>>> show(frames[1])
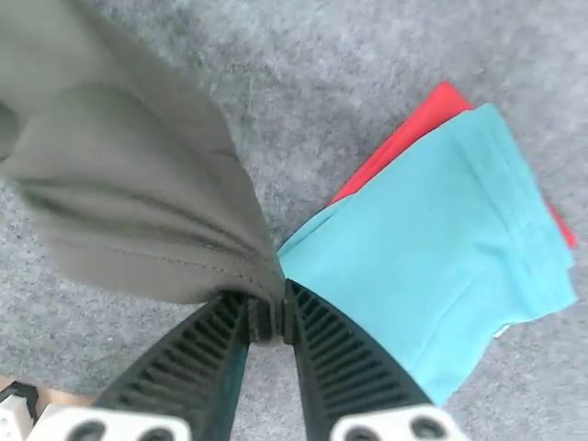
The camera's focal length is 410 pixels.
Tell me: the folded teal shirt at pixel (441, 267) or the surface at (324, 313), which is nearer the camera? the surface at (324, 313)
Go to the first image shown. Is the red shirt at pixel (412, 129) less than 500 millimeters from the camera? yes
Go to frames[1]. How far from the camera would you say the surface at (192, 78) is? approx. 241 millimeters
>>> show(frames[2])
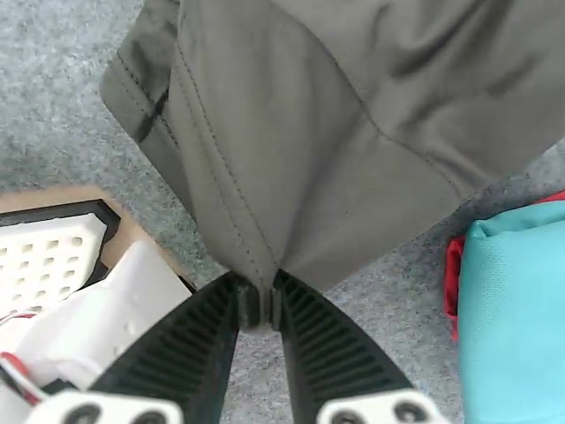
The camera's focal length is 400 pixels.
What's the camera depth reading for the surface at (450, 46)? approx. 172 millimeters
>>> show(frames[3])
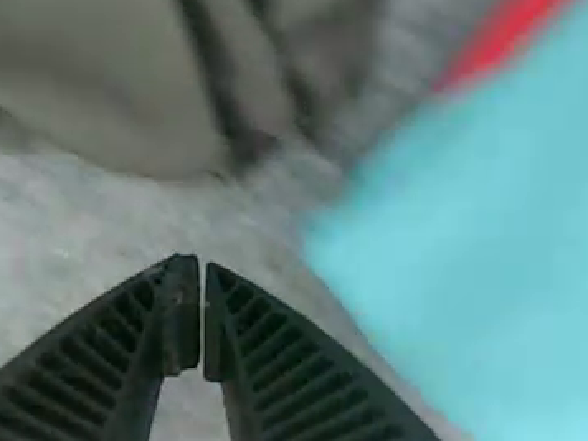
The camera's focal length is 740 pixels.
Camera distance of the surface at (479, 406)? approx. 224 millimeters
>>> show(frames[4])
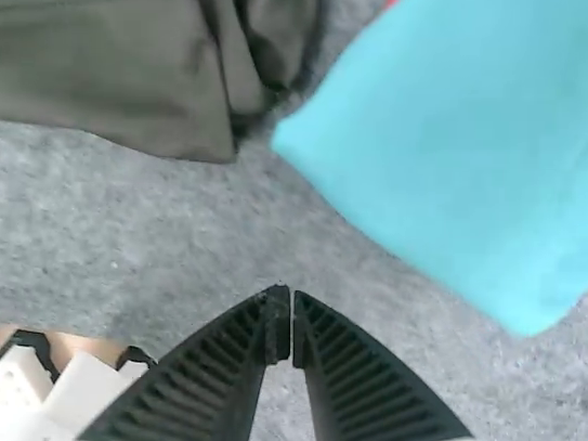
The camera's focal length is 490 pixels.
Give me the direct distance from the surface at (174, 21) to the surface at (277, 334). approx. 148 millimeters
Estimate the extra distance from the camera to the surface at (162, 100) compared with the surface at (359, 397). approx. 128 millimeters
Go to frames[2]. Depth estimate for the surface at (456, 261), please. approx. 216 millimeters
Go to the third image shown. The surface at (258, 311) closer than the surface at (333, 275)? yes
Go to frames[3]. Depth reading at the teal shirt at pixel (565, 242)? approx. 211 millimeters
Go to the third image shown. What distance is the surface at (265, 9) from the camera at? approx. 223 millimeters
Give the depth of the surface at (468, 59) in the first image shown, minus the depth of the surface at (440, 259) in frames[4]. 73 millimeters
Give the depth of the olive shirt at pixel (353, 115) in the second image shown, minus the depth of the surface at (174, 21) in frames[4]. -30 millimeters
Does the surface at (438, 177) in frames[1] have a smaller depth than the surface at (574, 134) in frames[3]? no
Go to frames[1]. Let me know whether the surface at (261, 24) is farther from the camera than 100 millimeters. yes
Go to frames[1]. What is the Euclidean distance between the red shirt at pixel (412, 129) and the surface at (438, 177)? approx. 37 millimeters
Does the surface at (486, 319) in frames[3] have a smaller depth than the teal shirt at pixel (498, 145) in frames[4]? no
